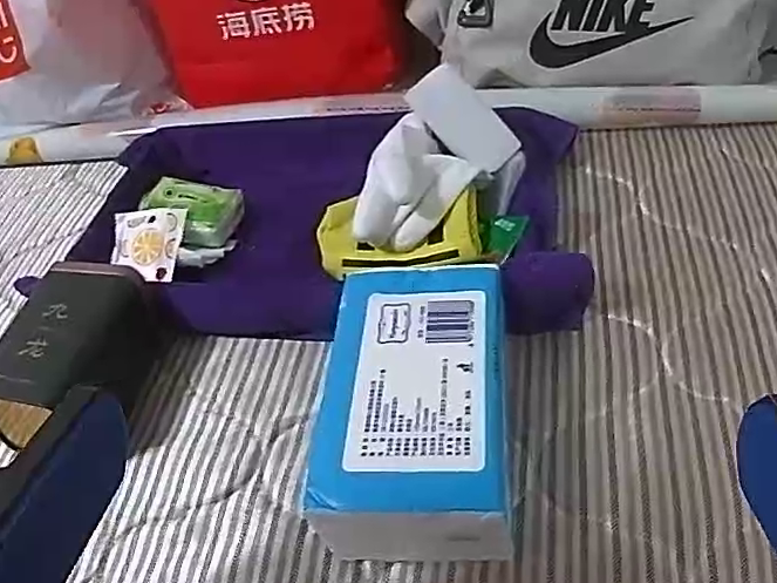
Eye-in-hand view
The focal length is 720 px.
Input: the blue tissue pack how wide
Output: 0.090 m
Input: Compare the plastic bag at (43, 38) with the blue tissue pack: which one is closer to the camera?
Output: the blue tissue pack
Input: How far is the purple cloth at (291, 170) from where the picture was taken?
Output: 0.602 m
